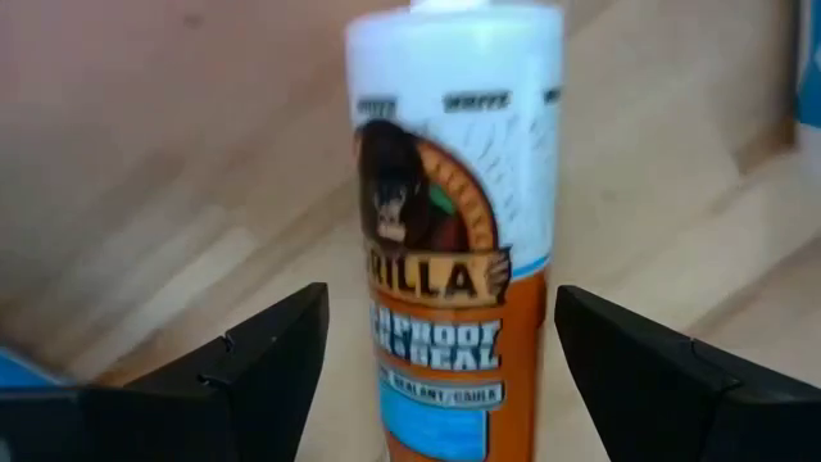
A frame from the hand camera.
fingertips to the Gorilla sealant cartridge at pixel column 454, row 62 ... 6.0 centimetres
